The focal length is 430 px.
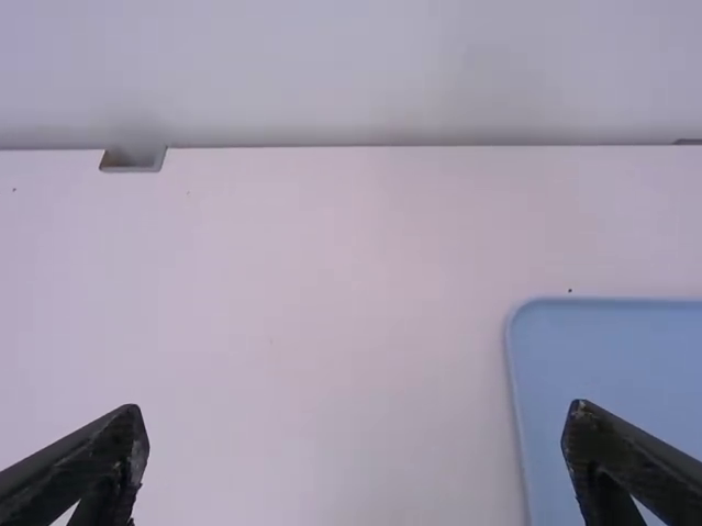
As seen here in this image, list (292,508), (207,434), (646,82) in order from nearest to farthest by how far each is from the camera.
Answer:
1. (292,508)
2. (207,434)
3. (646,82)

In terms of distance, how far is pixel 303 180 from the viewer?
0.423 meters

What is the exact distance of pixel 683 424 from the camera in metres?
0.301

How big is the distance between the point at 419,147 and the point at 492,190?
0.087m

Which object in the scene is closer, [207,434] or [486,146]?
[207,434]

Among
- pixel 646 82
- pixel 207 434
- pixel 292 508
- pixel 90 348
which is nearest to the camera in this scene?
pixel 292 508

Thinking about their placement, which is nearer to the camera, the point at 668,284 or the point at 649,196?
the point at 668,284

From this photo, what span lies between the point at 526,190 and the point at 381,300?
0.181 meters

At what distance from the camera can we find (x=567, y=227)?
15.25 inches

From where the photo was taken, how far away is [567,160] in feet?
1.400

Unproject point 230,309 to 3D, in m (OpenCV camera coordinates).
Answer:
(-0.100, 0.038, 0.358)

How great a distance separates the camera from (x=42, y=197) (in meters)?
0.421

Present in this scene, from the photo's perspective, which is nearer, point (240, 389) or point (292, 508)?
point (292, 508)

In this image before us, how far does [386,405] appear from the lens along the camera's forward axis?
316 millimetres

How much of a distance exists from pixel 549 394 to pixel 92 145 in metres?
0.516

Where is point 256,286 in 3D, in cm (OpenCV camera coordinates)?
(-8.0, 2.0, 36.7)

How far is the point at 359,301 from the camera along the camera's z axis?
0.358 m

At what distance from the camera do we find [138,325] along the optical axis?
352 mm

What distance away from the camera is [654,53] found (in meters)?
0.371

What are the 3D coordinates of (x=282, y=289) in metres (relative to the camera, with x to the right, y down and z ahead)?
(-0.057, 0.022, 0.365)

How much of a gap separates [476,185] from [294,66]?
0.201 meters

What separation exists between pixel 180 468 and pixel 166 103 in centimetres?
33.5

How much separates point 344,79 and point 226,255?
19.5cm
